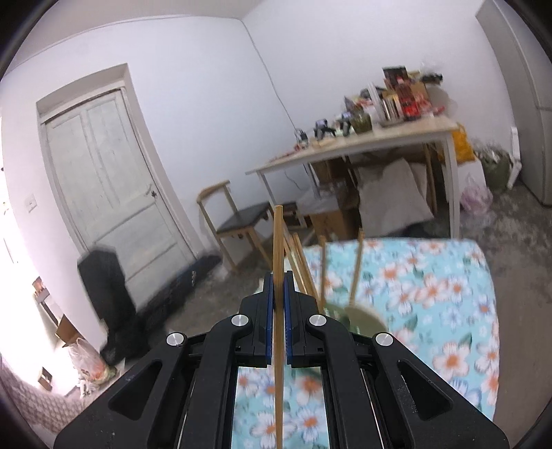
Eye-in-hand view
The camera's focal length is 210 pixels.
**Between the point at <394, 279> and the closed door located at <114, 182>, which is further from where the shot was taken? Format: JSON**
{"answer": "closed door located at <114, 182>"}

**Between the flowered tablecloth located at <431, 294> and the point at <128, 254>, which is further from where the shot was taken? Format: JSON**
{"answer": "point at <128, 254>"}

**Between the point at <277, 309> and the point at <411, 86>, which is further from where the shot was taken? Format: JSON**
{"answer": "point at <411, 86>"}

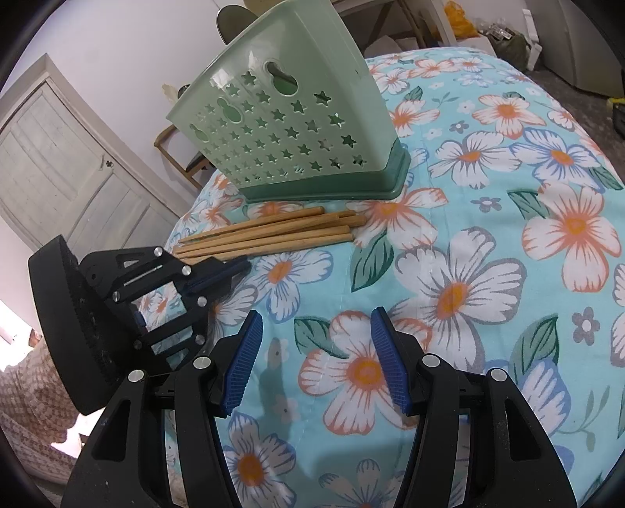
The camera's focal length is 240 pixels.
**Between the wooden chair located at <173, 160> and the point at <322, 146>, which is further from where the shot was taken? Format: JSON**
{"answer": "wooden chair located at <173, 160>"}

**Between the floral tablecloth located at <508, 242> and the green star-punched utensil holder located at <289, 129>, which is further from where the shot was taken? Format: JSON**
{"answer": "green star-punched utensil holder"}

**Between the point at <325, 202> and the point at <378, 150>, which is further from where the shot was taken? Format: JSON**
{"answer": "point at <325, 202>"}

